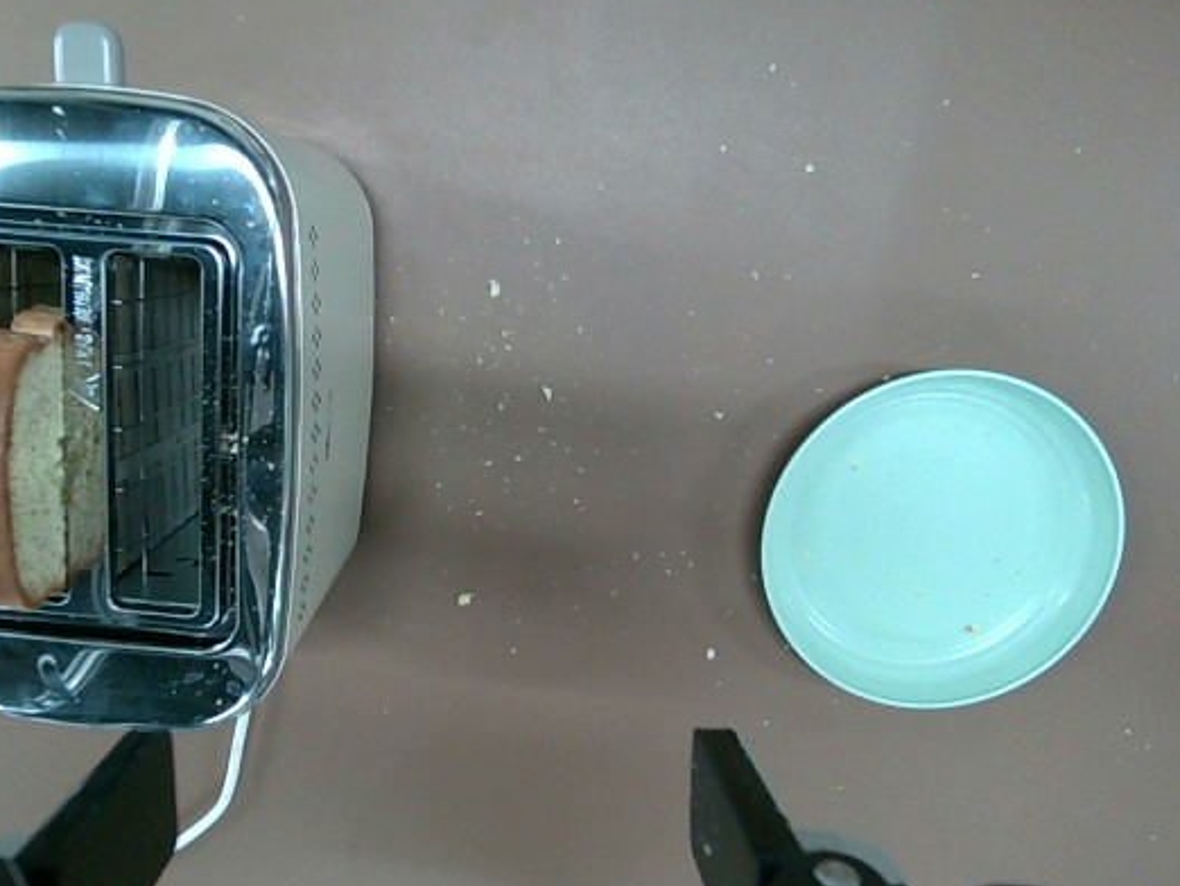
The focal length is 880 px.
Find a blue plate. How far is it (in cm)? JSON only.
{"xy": [948, 518], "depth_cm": 50.1}
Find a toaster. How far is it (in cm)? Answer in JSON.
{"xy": [200, 242], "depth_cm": 30.8}
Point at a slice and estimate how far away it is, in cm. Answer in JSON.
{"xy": [28, 502], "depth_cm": 29.7}
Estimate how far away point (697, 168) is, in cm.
47.3
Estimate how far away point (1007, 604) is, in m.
0.510
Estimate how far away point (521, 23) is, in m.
0.462
